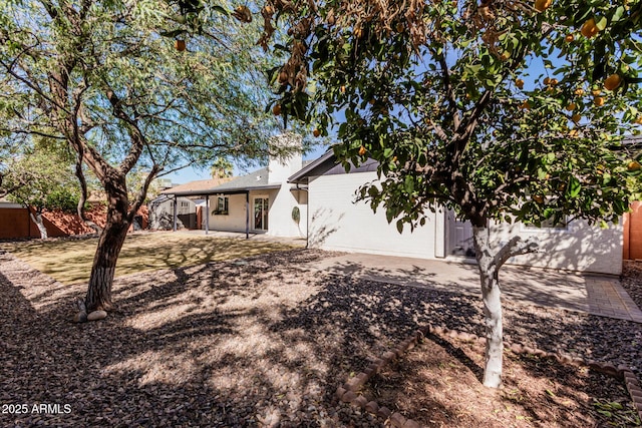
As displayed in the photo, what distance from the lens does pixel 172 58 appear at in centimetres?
376

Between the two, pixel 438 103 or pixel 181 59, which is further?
pixel 181 59

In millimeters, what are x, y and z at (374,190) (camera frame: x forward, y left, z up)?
(1968, -366, 157)

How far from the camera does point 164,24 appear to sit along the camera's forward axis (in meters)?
3.24

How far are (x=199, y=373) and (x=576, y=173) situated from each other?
3561 mm

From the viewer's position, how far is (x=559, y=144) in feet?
6.10

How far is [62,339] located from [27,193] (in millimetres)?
14491

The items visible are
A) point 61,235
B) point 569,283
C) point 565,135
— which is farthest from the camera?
point 61,235

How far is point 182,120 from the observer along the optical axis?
5.06 meters

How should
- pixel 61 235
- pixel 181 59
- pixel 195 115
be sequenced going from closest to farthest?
1. pixel 181 59
2. pixel 195 115
3. pixel 61 235

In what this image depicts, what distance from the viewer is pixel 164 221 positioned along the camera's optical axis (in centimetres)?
2266

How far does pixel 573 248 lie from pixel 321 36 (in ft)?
28.7

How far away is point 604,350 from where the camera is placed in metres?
3.32

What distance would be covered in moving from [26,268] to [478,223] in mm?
11262

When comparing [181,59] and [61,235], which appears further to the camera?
[61,235]

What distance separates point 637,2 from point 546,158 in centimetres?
73

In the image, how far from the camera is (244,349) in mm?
3346

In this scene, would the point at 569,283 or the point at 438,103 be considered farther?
the point at 569,283

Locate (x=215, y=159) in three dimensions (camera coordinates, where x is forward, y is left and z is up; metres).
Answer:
(5.18, 1.90, 0.97)

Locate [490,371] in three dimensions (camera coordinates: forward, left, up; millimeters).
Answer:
(2588, -1514, -1411)

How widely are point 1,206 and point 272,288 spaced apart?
1829 cm

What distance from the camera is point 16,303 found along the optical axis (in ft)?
16.7

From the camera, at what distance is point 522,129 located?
2303 millimetres
